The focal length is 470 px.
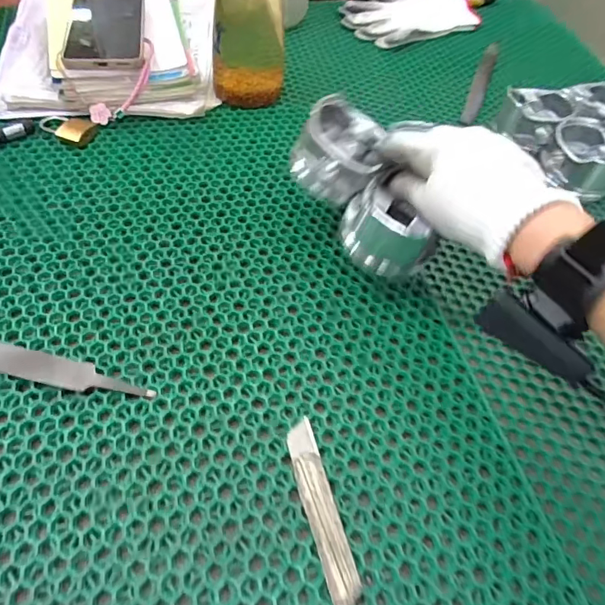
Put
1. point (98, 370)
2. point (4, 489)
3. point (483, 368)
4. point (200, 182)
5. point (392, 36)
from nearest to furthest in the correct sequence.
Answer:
point (4, 489), point (98, 370), point (483, 368), point (200, 182), point (392, 36)

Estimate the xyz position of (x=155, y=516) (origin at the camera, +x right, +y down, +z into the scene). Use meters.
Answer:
(-0.086, 0.124, 0.276)

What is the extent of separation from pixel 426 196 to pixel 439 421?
154 millimetres

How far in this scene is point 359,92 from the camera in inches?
22.85

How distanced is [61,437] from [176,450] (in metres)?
0.073

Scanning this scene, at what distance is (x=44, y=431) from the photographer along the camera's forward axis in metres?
0.297

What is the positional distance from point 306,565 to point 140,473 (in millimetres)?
112

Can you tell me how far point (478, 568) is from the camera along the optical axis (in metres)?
0.279

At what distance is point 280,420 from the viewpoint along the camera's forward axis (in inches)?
12.48

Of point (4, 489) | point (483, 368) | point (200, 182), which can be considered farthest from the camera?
point (200, 182)

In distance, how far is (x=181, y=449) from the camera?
0.300 m

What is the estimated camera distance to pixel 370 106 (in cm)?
55.9

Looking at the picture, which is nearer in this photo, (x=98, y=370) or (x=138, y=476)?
(x=138, y=476)

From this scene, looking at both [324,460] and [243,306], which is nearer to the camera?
[324,460]

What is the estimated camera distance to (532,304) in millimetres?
296

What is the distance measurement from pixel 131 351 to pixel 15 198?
19.7 cm

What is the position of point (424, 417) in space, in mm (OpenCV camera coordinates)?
(83, 79, 330)

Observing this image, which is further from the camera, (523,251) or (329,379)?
(329,379)

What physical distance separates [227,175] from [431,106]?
284 mm

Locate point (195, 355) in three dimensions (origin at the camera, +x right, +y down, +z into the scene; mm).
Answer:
(-77, 38, 340)

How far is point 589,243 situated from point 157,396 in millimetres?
275

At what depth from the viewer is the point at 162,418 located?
310mm

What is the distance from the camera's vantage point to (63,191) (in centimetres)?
42.3
